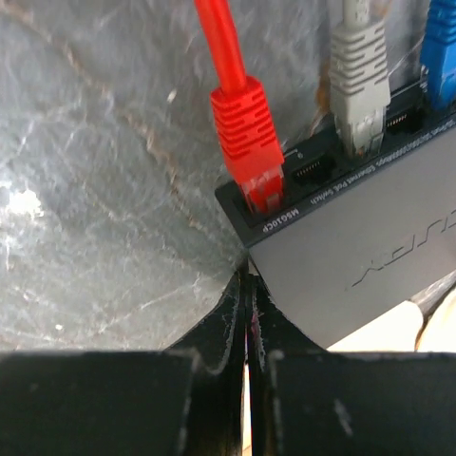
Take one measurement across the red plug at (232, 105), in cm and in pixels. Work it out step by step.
Actual size: about 1.2 cm
Edges: (213, 112), (265, 96)
Size in pixels = sqrt((265 - 213)^2 + (112 - 96)^2) = 54 px
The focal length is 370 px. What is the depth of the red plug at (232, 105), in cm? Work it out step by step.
Depth = focal length * actual size / size in pixels = 370 * 1.2 / 54 = 8.2 cm
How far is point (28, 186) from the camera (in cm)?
8.9
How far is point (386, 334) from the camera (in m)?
0.242
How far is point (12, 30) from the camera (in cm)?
6.8
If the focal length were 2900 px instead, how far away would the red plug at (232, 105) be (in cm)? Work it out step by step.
Depth = focal length * actual size / size in pixels = 2900 * 1.2 / 54 = 64.4 cm
